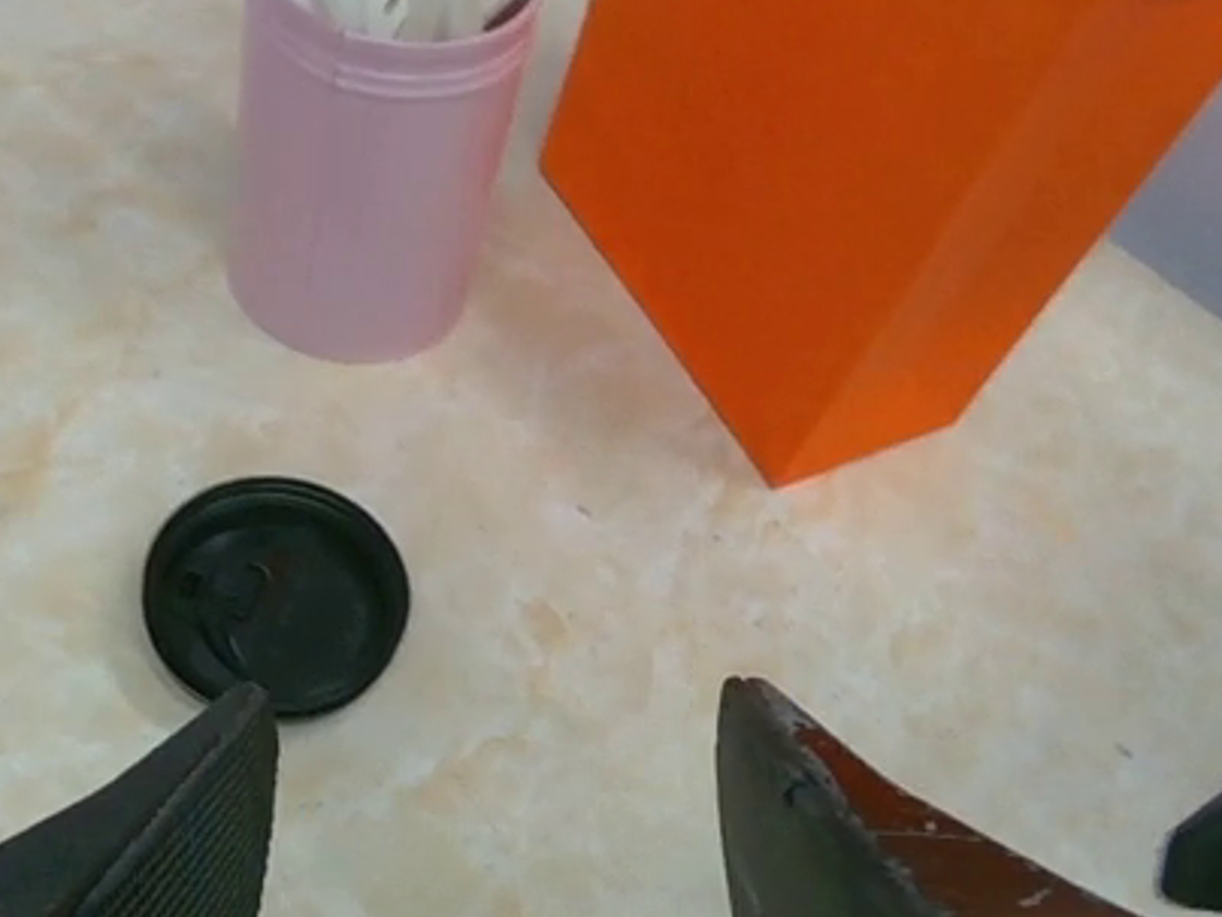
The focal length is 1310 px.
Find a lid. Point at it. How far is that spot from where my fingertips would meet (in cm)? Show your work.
Where the fingertips would meet: pixel (496, 712), depth ~ 14.9 cm
Lid: pixel (273, 564), depth ~ 46.9 cm
Forward = object depth - fingertip depth = 46.9 - 14.9 = 32.0 cm
Right of the fingertips ~ -8.0 cm
Down from the fingertips ~ -1.1 cm
Distance = sqrt(forward**2 + right**2 + down**2) = sqrt(32.0**2 + (-8.0)**2 + (-1.1)**2) = 33.0 cm
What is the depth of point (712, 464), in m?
0.562
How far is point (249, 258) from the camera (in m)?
0.535
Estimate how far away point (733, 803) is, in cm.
14.5
